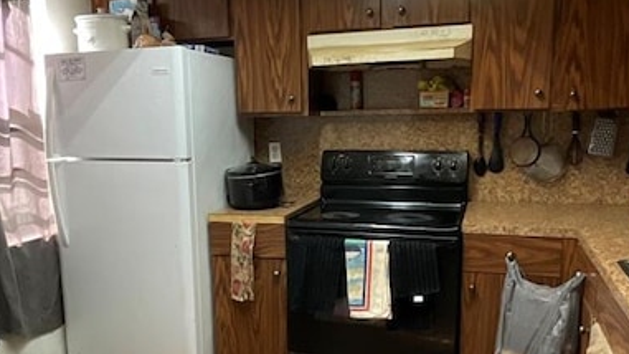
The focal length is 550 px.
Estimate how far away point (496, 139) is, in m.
2.824
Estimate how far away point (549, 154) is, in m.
2.773
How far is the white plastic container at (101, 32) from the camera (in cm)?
270.9
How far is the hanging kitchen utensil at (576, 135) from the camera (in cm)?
273.2
